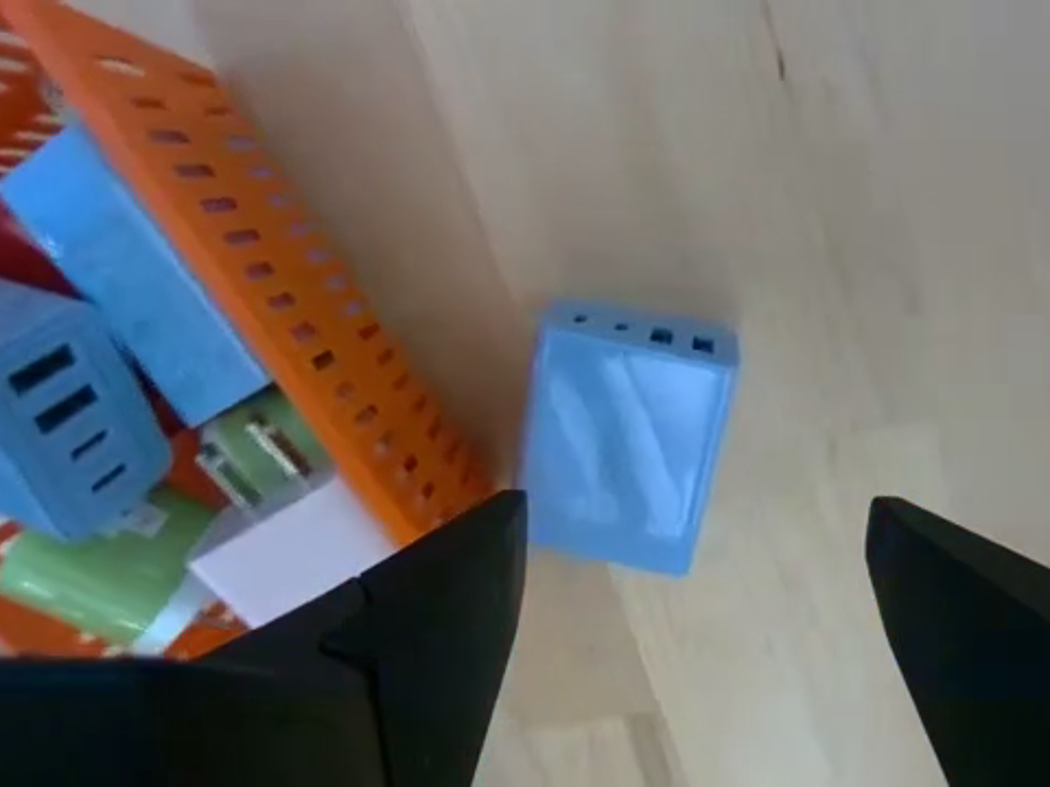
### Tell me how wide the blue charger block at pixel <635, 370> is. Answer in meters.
0.043 meters

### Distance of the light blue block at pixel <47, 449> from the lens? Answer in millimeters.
134 millimeters

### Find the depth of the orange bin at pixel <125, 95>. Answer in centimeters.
12.2 centimeters

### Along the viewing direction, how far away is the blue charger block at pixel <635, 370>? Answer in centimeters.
15.2 centimeters

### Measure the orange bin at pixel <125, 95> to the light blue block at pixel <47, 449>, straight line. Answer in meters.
0.068 meters

